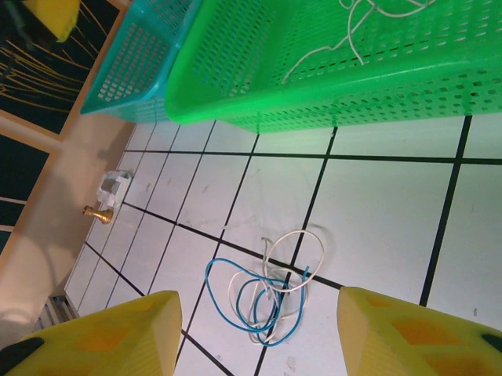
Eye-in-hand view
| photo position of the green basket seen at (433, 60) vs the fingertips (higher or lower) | higher |
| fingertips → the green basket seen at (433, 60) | 4.5 inches |
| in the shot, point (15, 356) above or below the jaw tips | below |
